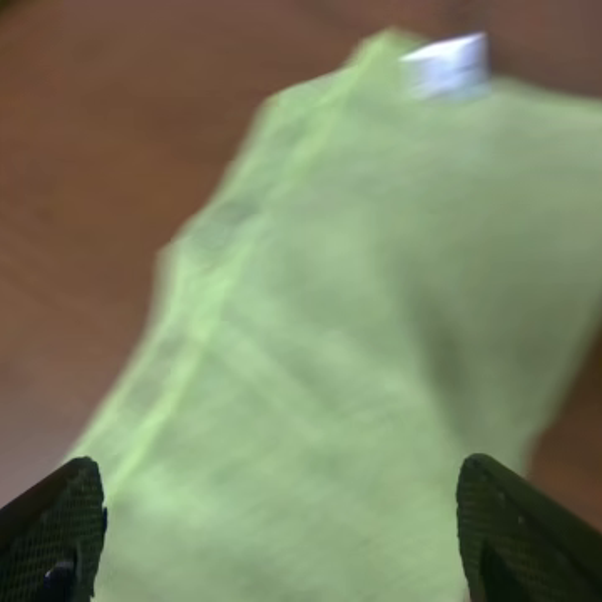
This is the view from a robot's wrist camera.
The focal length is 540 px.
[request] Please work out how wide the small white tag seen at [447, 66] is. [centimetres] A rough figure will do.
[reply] approximately 3 cm
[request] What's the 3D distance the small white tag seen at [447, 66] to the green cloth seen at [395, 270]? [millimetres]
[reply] approximately 97 mm
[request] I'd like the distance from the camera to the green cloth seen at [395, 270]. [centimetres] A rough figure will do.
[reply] approximately 22 cm
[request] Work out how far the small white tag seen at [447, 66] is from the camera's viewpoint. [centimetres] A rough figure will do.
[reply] approximately 24 cm
